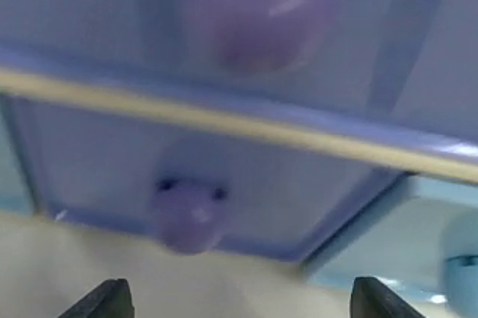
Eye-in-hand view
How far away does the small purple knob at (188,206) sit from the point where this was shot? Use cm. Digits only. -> 14
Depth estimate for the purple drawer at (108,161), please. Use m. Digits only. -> 0.14
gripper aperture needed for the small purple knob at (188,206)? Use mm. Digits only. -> 17
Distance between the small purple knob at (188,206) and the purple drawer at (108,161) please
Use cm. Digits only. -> 2
